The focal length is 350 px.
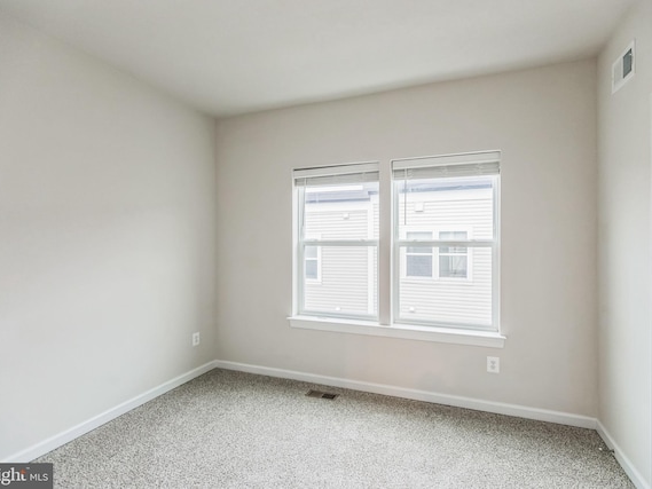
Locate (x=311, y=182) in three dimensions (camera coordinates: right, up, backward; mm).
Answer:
(-142, 600, -3392)

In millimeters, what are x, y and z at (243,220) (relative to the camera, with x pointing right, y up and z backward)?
(-846, 248, -3629)

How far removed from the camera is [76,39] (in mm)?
2364

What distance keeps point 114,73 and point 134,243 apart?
4.26ft

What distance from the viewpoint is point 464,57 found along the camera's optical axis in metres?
2.44

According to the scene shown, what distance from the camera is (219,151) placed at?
3.74 metres

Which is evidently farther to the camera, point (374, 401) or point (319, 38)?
point (374, 401)

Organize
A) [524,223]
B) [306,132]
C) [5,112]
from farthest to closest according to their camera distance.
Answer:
1. [306,132]
2. [524,223]
3. [5,112]

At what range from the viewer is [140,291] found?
2.95 metres

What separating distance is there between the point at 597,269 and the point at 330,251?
2116 millimetres

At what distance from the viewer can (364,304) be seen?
3.23m

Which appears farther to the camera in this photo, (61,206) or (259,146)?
(259,146)

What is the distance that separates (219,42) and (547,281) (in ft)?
9.32

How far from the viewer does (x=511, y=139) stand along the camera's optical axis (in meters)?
2.60

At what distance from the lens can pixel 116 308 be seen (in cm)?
275

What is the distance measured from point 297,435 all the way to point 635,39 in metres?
3.14

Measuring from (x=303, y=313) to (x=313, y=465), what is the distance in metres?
1.54

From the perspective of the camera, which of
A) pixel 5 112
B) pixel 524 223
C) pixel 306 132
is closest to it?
pixel 5 112

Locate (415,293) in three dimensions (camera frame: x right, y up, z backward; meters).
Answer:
(0.78, -0.43, -3.01)

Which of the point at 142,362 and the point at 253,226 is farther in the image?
the point at 253,226

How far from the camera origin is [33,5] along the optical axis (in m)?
2.01

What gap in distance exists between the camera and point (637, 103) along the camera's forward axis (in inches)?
72.0

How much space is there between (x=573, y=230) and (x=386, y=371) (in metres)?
1.84
